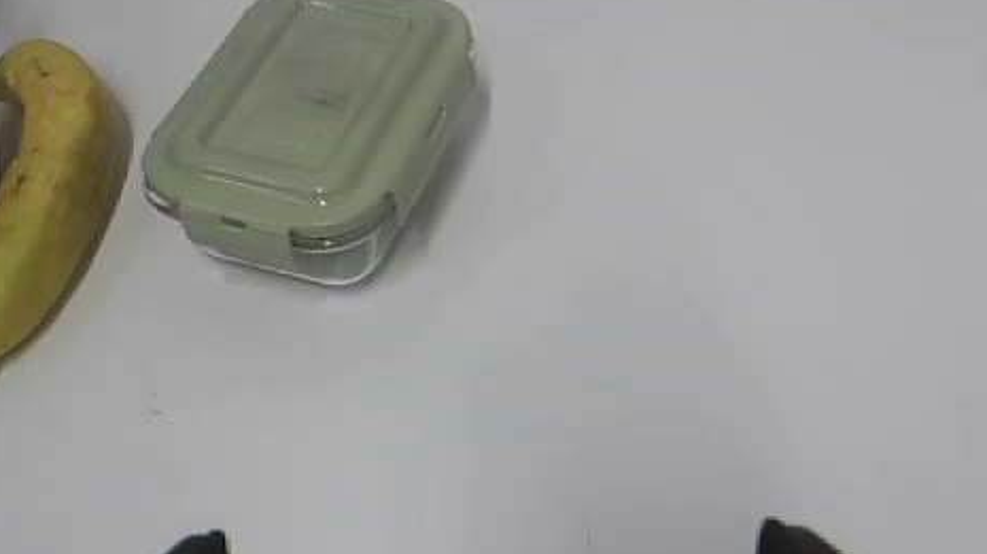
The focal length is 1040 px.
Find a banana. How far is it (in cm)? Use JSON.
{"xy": [13, 268], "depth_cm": 40.5}
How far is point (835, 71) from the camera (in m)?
0.494
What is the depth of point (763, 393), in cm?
39.3
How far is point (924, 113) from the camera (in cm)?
47.4
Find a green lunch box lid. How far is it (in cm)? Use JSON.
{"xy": [310, 130], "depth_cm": 40.1}
